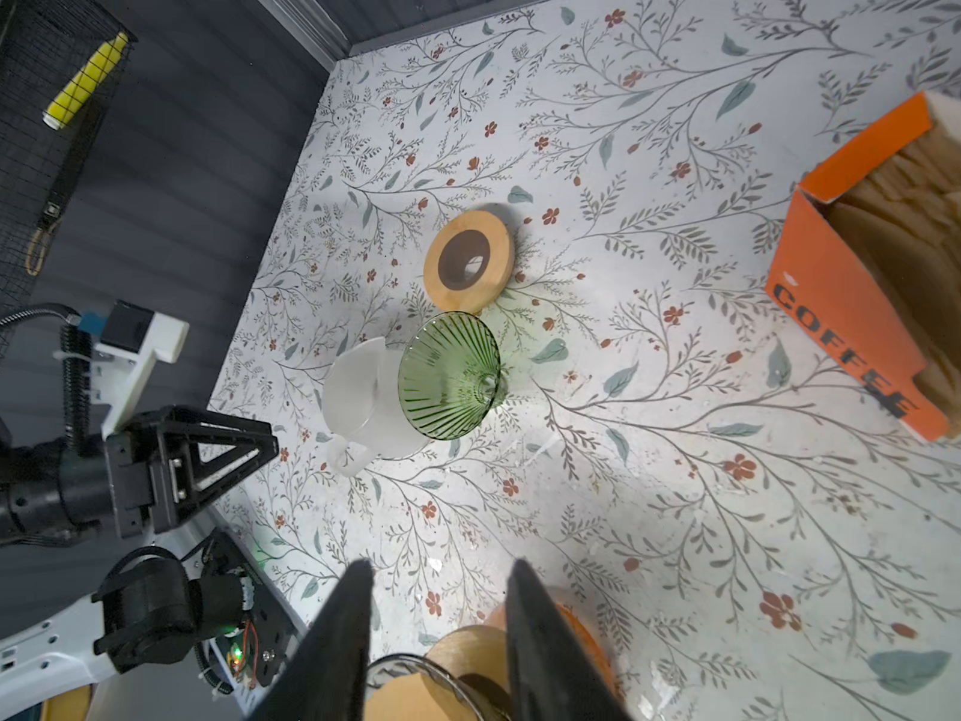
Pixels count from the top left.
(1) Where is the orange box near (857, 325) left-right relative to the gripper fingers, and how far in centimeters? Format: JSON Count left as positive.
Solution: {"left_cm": -20.9}
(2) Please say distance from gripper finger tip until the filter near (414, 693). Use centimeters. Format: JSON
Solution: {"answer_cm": 12.8}
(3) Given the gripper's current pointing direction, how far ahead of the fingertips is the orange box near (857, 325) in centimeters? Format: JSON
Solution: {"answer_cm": 12.0}
